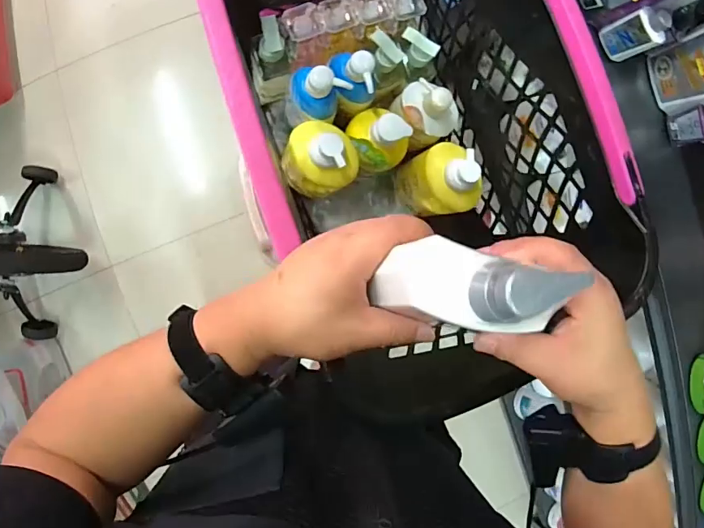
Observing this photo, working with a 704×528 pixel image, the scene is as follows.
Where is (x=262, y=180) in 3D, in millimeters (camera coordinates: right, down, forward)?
(-73, -67, 398)

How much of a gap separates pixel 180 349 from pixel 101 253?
103.3cm

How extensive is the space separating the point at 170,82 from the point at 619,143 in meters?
1.580

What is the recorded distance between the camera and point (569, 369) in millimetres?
295

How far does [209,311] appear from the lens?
1.075ft

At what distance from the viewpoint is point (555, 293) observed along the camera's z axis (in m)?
0.254

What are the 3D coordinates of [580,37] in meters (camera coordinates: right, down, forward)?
(0.238, -0.235, 0.445)

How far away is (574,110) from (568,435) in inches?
13.81

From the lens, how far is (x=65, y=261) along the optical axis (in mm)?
1035

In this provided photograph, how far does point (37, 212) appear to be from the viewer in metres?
1.152

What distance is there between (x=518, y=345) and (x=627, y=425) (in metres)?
0.110

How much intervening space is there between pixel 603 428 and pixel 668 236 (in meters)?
0.375

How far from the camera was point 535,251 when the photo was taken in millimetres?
290

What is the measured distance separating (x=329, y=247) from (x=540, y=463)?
228 mm

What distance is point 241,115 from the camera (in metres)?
0.392

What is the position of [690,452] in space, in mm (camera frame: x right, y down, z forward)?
(521, 313, 613)

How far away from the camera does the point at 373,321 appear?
320mm

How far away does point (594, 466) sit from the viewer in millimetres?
324
